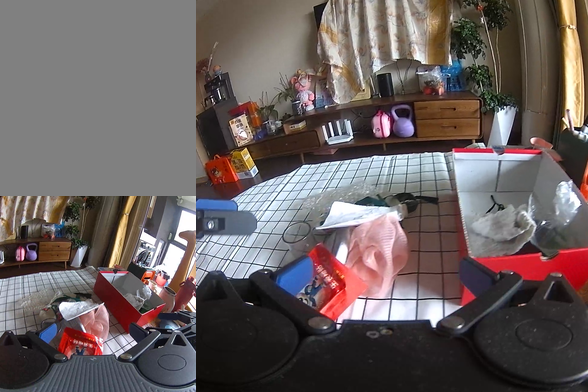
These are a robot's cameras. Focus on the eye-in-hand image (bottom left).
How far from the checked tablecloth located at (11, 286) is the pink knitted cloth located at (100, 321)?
461 mm
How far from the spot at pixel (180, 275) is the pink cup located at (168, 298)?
765 mm
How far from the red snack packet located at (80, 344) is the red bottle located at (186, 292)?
627 mm
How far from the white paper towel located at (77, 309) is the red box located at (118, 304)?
164 mm
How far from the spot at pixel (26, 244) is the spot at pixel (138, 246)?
1865 mm
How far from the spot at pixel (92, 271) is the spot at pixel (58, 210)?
1427 mm
